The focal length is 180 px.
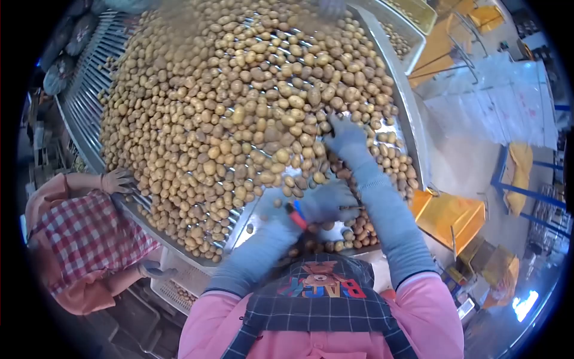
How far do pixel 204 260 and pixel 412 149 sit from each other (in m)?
0.772

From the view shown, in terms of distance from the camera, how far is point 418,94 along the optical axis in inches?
52.15

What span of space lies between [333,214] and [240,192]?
25.4 cm

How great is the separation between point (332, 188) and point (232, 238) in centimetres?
36.3

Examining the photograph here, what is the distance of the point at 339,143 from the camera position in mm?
399

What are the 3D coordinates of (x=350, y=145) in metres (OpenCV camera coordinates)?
(0.112, -0.060, 0.383)

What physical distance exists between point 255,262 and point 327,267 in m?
0.146

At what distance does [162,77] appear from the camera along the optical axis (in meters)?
0.383

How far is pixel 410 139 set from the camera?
1.578 ft

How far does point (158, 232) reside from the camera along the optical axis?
0.489 meters

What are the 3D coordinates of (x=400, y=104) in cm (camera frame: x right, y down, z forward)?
(30.0, -20.2, 45.3)

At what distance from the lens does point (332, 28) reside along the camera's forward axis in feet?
1.362

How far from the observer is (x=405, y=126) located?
47.8 centimetres

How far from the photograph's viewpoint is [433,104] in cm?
125.4

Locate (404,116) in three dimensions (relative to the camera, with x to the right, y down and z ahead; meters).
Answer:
(0.314, -0.169, 0.463)

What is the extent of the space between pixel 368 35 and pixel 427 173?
0.474m

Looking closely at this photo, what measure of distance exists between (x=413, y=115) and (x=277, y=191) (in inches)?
18.06

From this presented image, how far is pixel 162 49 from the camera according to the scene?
348 mm
